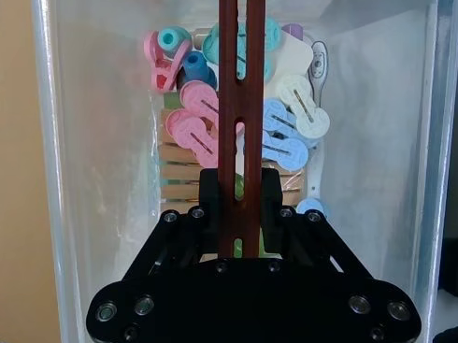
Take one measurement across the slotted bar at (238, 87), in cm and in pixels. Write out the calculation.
True size ≈ 1.9 cm
Endpoints: (220, 87), (263, 87)
Size in the image = 263 − 220 = 43 px
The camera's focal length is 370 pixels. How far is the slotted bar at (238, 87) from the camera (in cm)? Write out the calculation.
Distance = focal length × true size / size in the image = 370 × 1.9 / 43 = 16.3 cm
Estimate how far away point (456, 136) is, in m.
0.99
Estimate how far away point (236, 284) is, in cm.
11.7
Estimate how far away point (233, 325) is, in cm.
10.5
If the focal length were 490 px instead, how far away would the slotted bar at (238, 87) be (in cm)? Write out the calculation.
Distance = focal length × true size / size in the image = 490 × 1.9 / 43 = 21.7 cm
